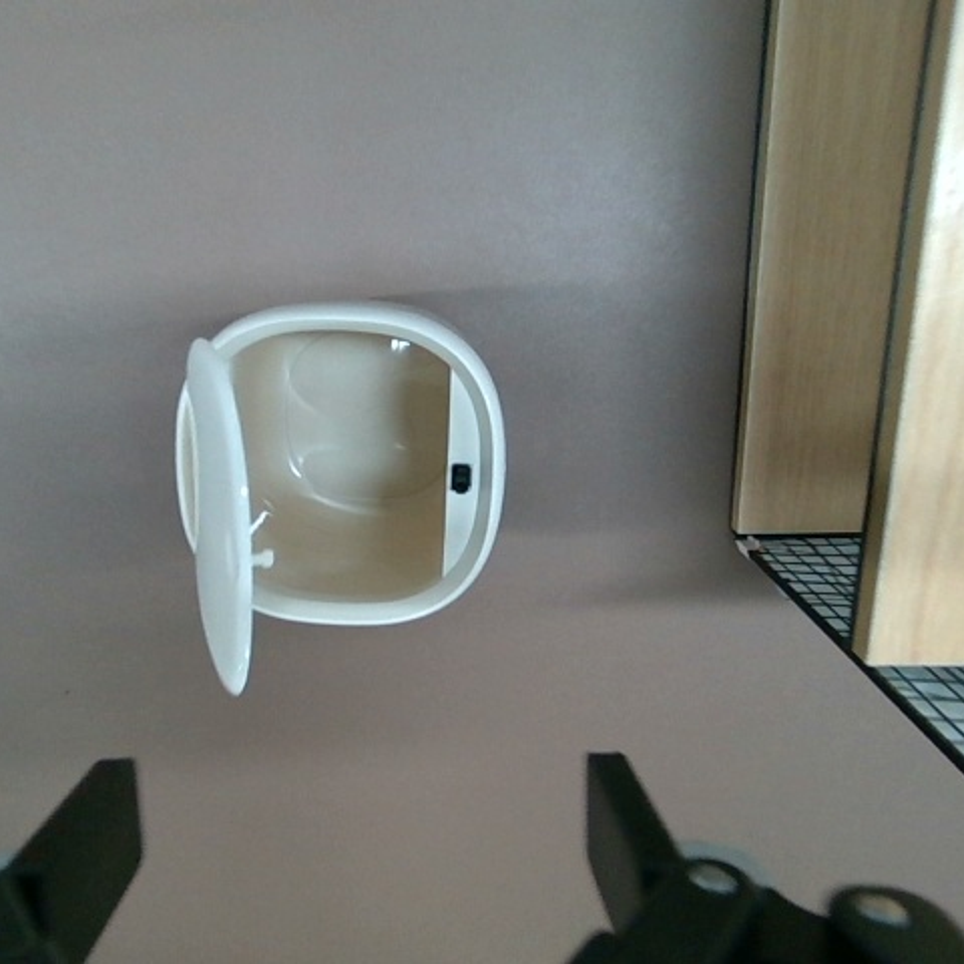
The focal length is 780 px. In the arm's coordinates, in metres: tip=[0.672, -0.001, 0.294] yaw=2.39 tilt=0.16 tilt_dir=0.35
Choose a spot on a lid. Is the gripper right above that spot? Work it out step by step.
Lid: pixel (223, 563)
Where the gripper would land: (440, 437)
Error right in the picture ≈ -0.061 m
Error up in the picture ≈ 0.002 m
Picture right, in the arm's axes = (cos(yaw), sin(yaw)) = (cos(2.39), sin(2.39)) = (-0.731, 0.683)
Picture up, in the arm's axes = (-sin(yaw), cos(yaw)) = (-0.683, -0.731)
Move = error right × picture right + error up × picture up = -0.061 × (-0.731, 0.683) + 0.002 × (-0.683, -0.731) = (0.043, -0.043) m
New position = tip + move = (0.672, -0.001) + (0.043, -0.043) = (0.715, -0.044) m
Distance to move = √(0.043² + (-0.043)²) = 0.061 m
Lined up (within 0.02 m)? 0.061 ≥ 0.02, so no
